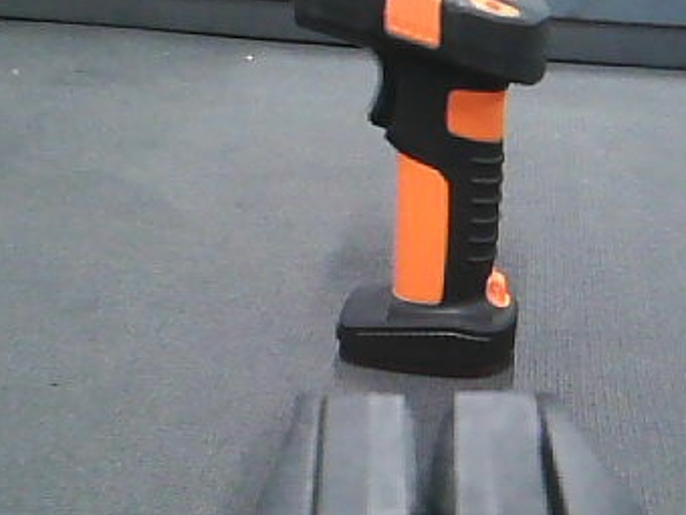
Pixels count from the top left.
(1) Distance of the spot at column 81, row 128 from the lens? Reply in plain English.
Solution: The spot at column 81, row 128 appears at a camera distance of 72.0 centimetres.
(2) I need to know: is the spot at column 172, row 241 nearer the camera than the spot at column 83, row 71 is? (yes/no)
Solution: yes
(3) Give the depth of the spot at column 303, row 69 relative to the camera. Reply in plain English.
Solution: The distance between the lens and the spot at column 303, row 69 is 86.7 centimetres.
